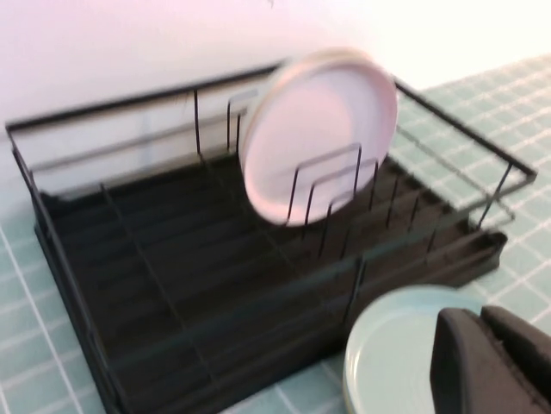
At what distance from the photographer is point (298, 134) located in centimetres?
51.3

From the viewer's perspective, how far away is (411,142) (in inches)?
30.57

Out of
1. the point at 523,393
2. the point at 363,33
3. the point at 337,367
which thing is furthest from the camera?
the point at 363,33

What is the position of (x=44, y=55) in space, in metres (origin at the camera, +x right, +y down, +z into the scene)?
(-0.228, -0.153, 0.516)

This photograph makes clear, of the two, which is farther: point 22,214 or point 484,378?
point 22,214

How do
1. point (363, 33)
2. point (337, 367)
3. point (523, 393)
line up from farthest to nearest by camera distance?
1. point (363, 33)
2. point (337, 367)
3. point (523, 393)

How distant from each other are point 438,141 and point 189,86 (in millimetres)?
382

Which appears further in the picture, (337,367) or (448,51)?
(448,51)

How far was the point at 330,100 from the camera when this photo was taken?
50.9 centimetres

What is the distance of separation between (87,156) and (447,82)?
0.618m

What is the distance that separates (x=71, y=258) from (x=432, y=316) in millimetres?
365

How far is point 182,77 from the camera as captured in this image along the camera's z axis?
611mm

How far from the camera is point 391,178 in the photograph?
2.239 ft

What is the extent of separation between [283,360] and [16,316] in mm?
262

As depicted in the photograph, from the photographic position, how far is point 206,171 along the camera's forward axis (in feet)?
2.220

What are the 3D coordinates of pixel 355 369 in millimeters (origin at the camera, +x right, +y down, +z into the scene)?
(66, 132, 441)

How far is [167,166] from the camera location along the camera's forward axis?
2.232 ft

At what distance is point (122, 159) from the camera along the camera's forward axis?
2.096 ft

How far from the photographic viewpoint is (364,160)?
0.563 m

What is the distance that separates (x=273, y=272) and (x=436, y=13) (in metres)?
0.496

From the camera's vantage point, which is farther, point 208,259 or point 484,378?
point 208,259

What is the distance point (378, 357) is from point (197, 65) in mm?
380

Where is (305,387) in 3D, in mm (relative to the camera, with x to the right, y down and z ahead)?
(24, 154, 460)
